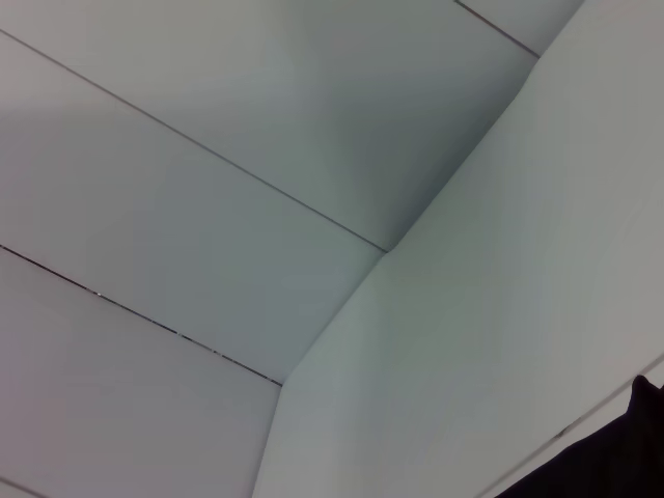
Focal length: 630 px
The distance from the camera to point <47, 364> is 1042 mm.
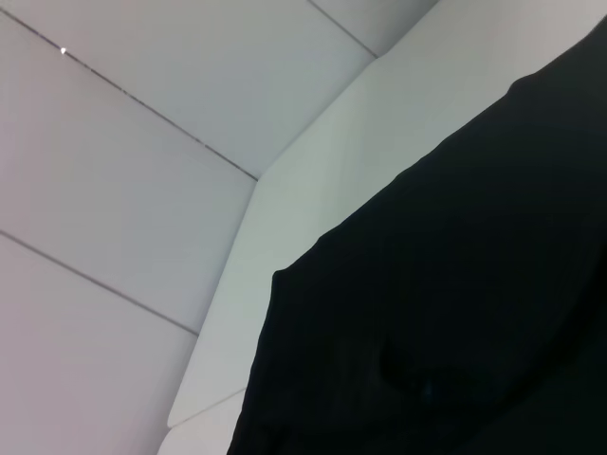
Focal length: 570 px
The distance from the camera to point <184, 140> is 1158 mm.
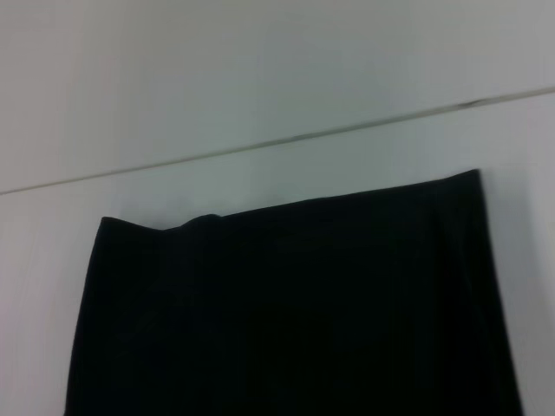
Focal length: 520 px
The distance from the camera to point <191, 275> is 338 mm.
